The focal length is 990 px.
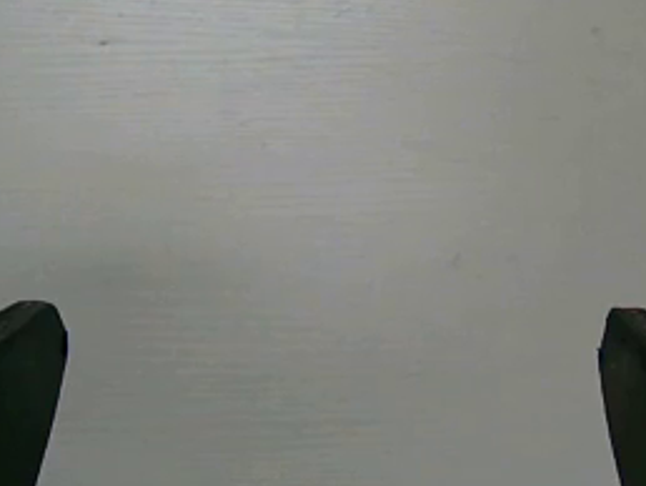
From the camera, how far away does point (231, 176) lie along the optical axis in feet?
1.331

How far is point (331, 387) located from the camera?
0.417m

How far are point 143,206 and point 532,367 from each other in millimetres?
182

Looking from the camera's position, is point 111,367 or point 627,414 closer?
point 627,414

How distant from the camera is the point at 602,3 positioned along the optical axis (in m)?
0.432

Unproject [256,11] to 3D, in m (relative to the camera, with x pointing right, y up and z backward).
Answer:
(-0.027, 0.095, -0.404)

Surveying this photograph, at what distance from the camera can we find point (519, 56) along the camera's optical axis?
426 mm

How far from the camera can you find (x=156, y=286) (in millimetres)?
402

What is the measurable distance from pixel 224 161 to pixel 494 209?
0.119m

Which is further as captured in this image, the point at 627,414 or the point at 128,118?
the point at 128,118

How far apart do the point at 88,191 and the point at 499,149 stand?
17.4 centimetres

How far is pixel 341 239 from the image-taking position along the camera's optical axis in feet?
1.362

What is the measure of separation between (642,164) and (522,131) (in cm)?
6.0

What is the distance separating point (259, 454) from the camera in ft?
1.356

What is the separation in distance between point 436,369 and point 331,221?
7.9cm

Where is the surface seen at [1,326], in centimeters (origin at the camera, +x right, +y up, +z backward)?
(-4.3, -1.1, -13.3)

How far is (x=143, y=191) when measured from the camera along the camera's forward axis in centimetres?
39.9

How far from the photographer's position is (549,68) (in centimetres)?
42.9

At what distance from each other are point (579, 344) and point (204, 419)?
0.168 metres

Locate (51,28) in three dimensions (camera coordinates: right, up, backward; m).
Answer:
(-0.107, 0.085, -0.390)
